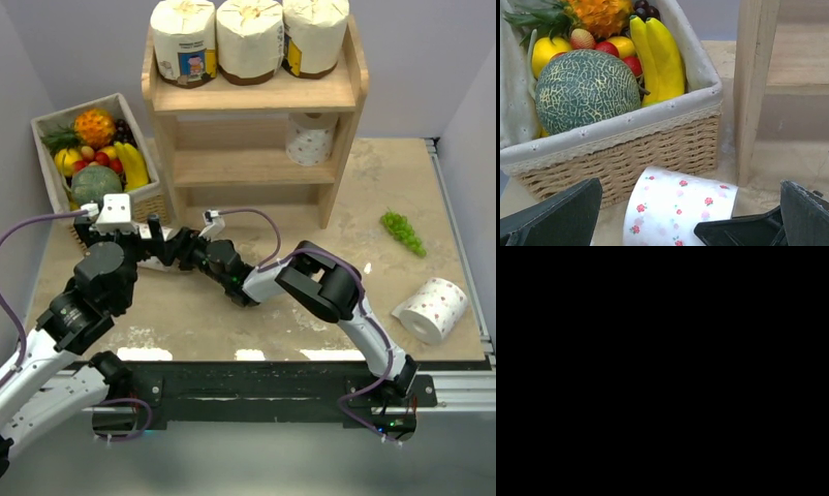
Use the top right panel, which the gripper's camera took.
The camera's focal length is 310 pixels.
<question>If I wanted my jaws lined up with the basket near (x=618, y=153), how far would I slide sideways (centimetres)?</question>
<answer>Left: 10 centimetres.</answer>
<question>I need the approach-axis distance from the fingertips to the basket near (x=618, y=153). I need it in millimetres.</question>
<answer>151 millimetres.</answer>
